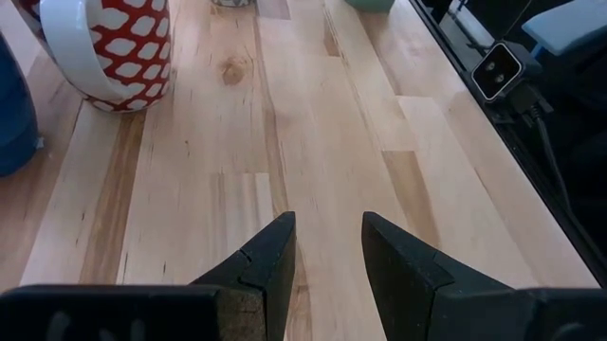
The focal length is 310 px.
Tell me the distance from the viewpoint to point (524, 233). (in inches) around 9.1 in
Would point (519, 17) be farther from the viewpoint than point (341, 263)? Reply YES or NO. YES
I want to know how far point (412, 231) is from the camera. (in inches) around 8.4 in
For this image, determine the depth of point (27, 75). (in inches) around 9.0 in
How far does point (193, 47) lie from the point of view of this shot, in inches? around 11.2 in
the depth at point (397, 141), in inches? around 10.3 in
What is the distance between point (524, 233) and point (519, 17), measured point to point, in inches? around 104.5 in
